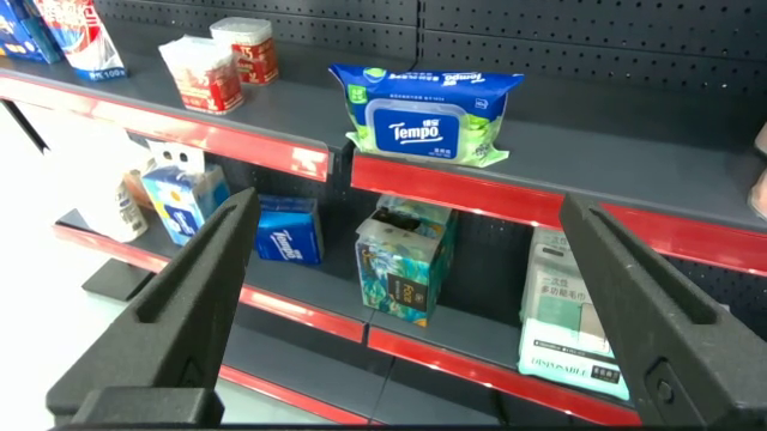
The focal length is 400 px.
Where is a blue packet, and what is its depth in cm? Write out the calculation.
Position in the image: (424, 113)
Edge pixels: (421, 159), (426, 71)
Size in the image = √((426 − 421)² + (159 − 71)²) = 88 px
Real size ≈ 9.5 cm
Distance from the camera = focal length × real size / size in the image = 400 × 9.5 / 88 = 43.2 cm
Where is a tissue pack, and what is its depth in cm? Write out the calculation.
Position in the image: (289, 235)
Edge pixels: (288, 260), (293, 197)
Size in the image = √((293 − 288)² + (260 − 197)²) = 63 px
Real size ≈ 13.3 cm
Distance from the camera = focal length × real size / size in the image = 400 × 13.3 / 63 = 84.4 cm
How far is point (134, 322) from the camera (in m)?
0.08
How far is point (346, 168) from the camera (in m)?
0.50
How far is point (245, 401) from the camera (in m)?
1.09
